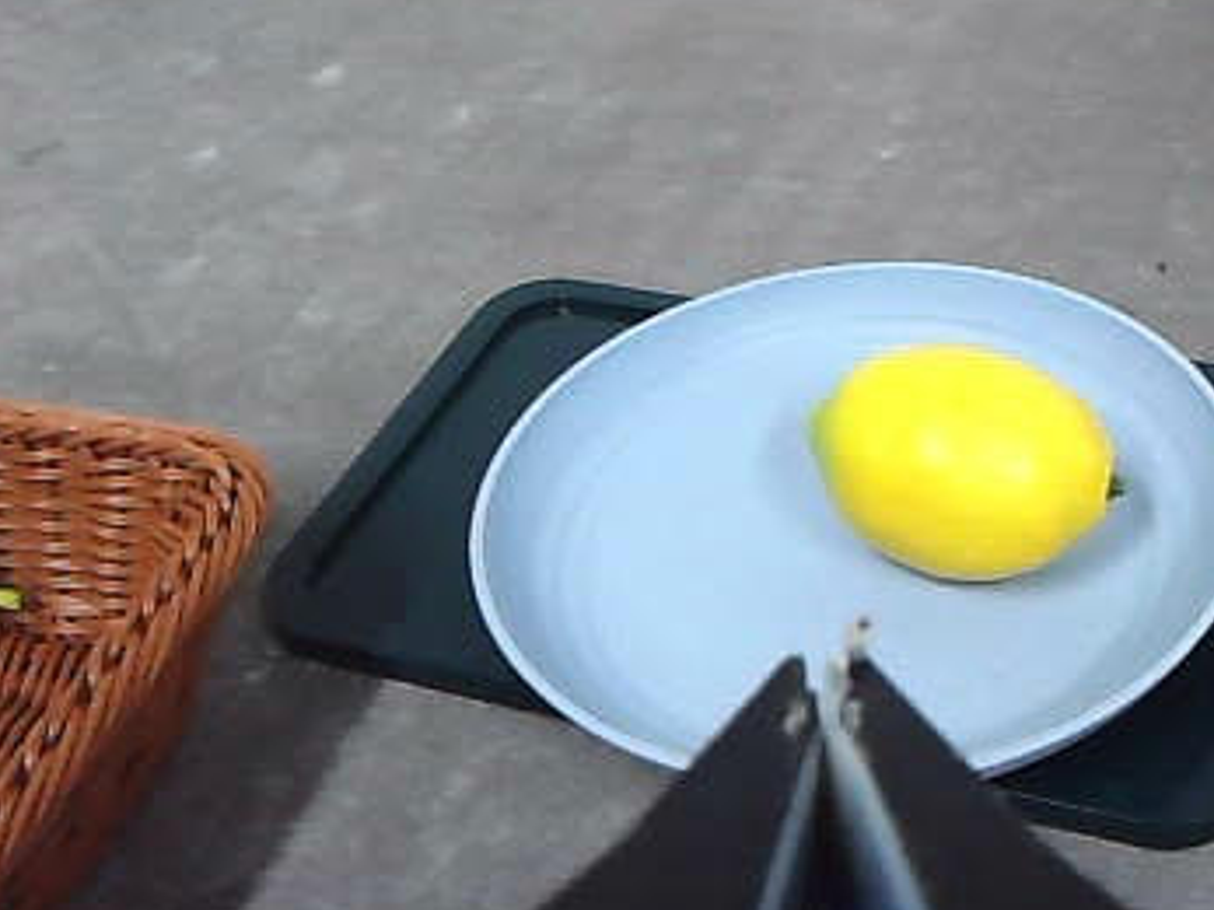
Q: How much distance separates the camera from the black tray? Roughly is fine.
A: 44 cm
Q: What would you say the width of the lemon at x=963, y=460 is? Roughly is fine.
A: 7 cm
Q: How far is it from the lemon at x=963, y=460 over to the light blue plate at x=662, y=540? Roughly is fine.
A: 10 cm
